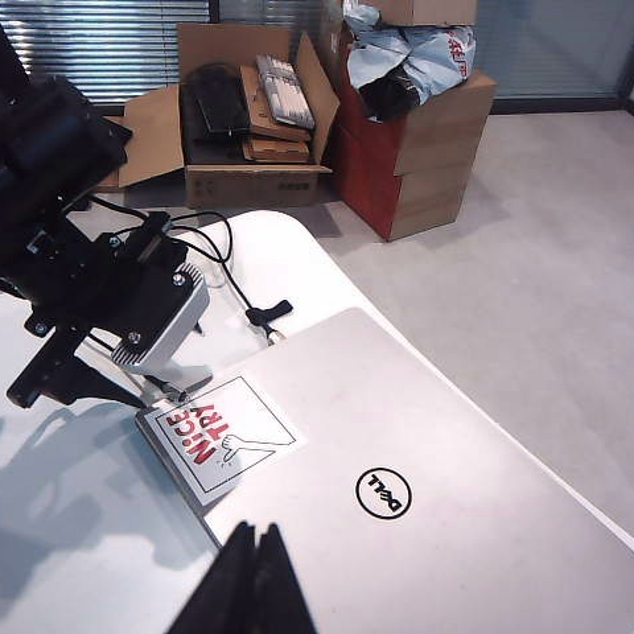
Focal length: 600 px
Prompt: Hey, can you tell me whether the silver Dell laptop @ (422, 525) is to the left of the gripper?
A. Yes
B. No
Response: B. No

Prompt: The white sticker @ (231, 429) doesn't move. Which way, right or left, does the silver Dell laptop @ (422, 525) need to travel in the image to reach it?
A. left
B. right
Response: A. left

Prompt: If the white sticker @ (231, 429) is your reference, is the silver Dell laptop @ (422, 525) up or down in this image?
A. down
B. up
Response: A. down

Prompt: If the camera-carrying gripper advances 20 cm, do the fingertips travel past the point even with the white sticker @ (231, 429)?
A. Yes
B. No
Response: B. No

